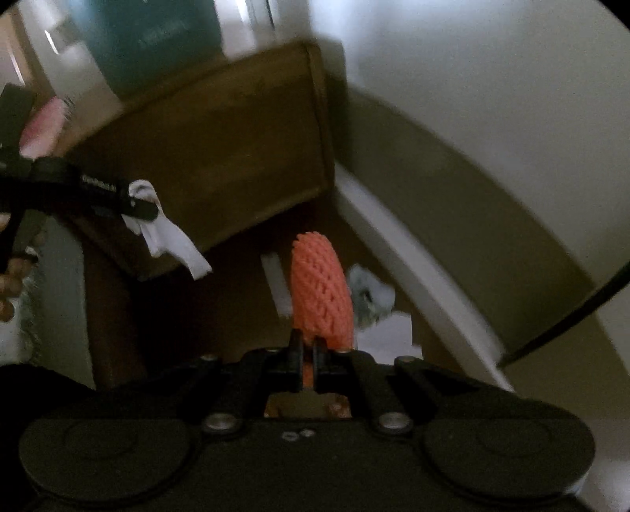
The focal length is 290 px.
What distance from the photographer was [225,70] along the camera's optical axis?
1.185 feet

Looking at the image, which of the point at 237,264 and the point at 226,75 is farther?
the point at 237,264

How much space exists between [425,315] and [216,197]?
50.1 centimetres

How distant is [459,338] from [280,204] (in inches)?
19.02

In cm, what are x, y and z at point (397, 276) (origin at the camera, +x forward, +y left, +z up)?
(61.5, -18.7, -1.3)

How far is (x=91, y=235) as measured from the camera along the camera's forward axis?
1.453 ft

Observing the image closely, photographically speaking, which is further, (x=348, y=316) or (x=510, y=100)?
(x=510, y=100)

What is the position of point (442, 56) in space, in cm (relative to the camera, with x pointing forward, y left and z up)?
(22.4, -14.1, 23.2)

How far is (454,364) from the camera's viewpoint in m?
0.525

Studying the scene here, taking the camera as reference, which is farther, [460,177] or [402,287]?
[402,287]

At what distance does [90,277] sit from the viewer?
1.471 feet

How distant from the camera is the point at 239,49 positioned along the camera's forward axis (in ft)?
1.264

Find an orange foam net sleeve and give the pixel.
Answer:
(321, 292)

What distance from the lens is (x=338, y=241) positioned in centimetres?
71.2

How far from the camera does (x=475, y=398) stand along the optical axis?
2.37 inches

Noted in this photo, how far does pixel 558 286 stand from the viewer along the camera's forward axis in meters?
0.234

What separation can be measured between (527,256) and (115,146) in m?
0.610

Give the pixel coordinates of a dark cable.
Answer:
(571, 315)

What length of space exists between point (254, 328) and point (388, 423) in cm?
61.0
